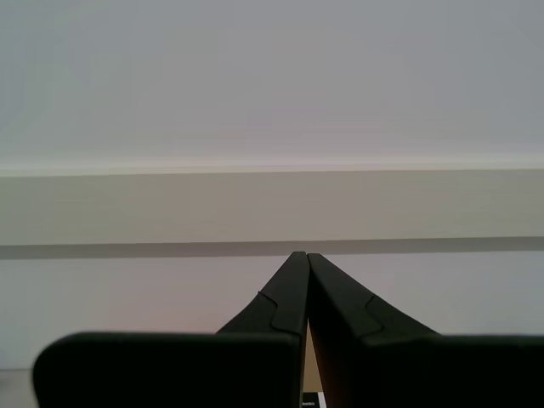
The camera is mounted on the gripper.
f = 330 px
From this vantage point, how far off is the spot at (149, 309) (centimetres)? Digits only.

47.3

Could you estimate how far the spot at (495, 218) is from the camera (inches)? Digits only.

16.2

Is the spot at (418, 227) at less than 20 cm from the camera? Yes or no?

No.

